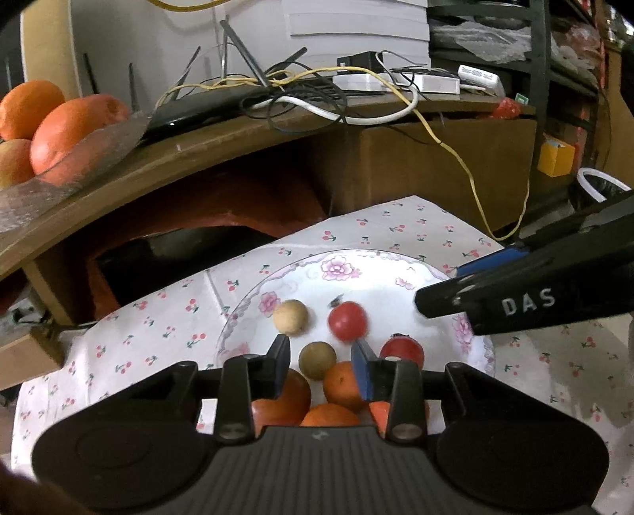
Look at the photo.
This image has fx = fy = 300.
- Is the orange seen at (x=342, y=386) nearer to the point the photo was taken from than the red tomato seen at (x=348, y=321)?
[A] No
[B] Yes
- B
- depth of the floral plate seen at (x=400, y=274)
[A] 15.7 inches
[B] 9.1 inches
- B
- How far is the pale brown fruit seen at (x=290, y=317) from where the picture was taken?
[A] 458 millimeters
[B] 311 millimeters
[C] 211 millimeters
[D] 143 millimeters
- C
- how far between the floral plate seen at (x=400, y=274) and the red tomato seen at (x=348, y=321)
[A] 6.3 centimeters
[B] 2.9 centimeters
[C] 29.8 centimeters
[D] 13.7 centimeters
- A
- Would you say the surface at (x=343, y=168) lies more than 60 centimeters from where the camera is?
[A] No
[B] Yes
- A
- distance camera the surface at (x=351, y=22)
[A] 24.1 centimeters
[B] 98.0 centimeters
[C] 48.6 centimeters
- C
